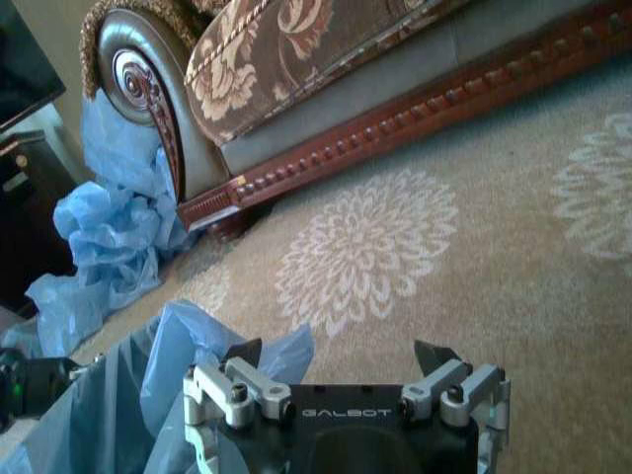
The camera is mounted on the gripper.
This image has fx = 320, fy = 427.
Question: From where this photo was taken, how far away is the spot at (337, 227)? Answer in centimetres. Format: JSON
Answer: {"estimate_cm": 84}

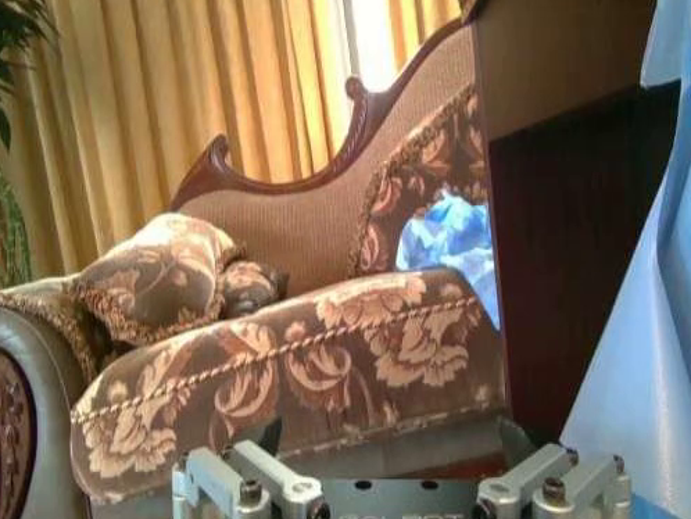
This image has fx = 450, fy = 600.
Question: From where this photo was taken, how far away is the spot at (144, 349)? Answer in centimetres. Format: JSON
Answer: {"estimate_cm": 103}

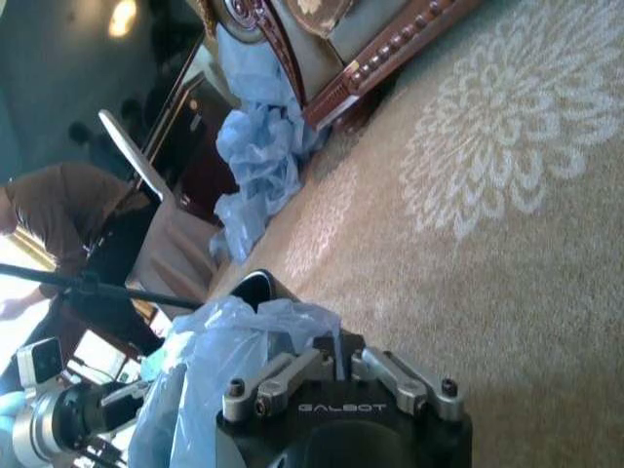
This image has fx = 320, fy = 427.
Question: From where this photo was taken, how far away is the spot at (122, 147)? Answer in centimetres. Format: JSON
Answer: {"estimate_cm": 183}

